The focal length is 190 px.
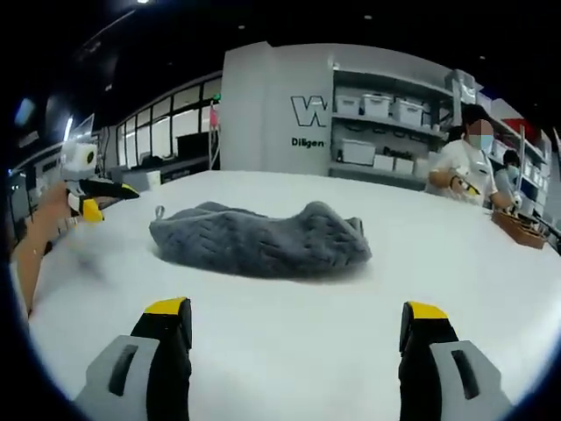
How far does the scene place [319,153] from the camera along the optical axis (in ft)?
8.04

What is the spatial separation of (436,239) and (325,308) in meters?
0.34

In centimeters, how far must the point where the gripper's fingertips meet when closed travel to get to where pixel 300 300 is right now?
9.0

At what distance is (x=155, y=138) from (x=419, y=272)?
5.63 metres

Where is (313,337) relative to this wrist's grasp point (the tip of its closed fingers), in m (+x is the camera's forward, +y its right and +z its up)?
(0.030, 0.012, -0.063)

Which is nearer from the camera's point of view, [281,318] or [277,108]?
[281,318]

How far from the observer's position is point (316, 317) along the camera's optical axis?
18.3 cm

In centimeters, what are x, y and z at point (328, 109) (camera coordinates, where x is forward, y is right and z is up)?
(217.8, 51.7, 149.1)

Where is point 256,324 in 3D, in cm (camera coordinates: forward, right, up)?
(17.2, -3.6, -11.1)

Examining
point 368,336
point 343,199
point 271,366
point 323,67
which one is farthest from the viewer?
point 323,67

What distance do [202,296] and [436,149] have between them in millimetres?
2976

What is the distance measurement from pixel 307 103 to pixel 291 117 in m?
0.31

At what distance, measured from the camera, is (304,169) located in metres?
2.59

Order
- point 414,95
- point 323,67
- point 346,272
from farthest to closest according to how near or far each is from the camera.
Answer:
point 323,67 > point 414,95 > point 346,272

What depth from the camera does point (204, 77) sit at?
2698 millimetres

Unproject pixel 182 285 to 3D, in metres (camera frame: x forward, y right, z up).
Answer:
(0.211, -0.146, -0.091)

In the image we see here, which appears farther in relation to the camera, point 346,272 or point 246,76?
point 246,76

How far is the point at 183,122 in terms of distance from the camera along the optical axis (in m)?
3.34

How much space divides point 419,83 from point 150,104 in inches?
232.56

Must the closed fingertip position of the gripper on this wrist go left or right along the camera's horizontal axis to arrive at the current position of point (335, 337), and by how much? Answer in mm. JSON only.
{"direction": "right", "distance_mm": 34}

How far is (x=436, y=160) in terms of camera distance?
1.02 metres

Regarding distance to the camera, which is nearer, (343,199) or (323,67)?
(343,199)

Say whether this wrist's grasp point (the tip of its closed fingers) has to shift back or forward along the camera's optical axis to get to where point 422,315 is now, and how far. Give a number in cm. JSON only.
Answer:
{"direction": "back", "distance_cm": 5.6}

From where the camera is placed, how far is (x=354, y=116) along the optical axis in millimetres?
1605

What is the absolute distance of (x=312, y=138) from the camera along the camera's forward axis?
2.40 m

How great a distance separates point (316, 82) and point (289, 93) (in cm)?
42.4

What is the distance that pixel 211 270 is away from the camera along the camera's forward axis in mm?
249
